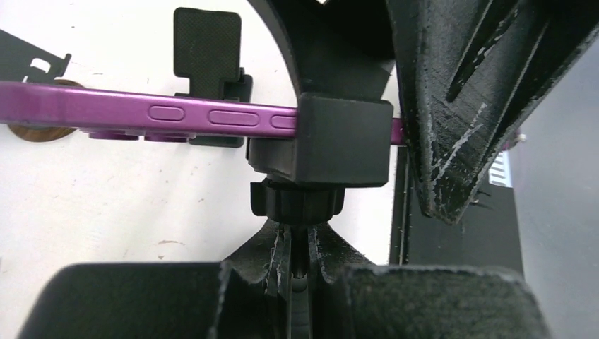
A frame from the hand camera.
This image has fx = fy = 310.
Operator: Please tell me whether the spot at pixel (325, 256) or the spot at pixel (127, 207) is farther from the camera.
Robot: spot at pixel (127, 207)
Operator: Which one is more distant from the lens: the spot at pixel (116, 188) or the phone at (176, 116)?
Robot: spot at pixel (116, 188)
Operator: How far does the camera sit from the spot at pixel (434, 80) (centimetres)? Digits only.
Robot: 8.1
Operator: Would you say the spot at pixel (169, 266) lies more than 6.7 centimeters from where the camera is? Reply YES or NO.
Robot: NO
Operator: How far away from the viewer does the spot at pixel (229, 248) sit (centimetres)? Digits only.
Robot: 32.1
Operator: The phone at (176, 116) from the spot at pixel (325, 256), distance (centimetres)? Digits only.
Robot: 5.1
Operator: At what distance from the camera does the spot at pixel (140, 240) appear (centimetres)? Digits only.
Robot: 31.9
